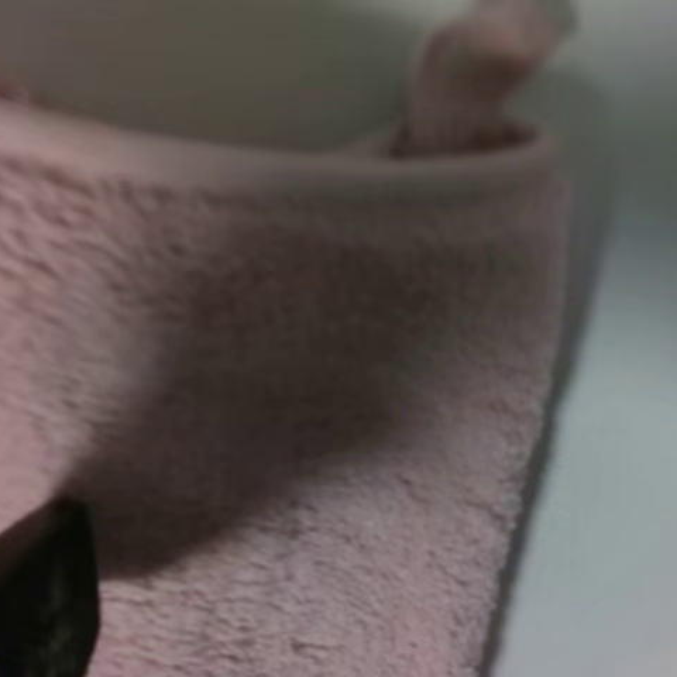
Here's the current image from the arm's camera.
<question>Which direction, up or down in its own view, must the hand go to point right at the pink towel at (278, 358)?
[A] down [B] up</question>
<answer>B</answer>
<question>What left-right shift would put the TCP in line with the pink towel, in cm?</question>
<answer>left 1.9 cm</answer>
